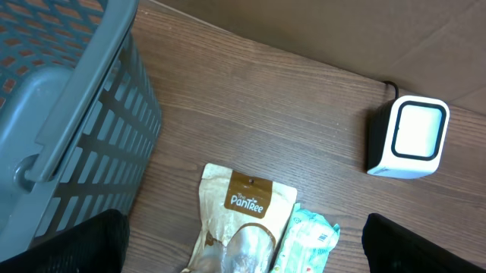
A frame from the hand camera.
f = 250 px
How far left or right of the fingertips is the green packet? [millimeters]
103 mm to the right
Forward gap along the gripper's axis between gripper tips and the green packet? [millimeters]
198 mm
